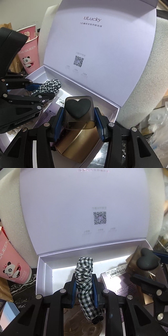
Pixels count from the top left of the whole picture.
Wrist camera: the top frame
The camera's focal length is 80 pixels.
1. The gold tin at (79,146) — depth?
Estimated at 0.093 m.
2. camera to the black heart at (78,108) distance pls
I'd say 0.098 m.
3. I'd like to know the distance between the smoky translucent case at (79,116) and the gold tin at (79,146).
Around 0.055 m, point to point.
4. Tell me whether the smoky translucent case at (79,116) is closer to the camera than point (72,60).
Yes
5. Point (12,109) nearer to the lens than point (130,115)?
Yes
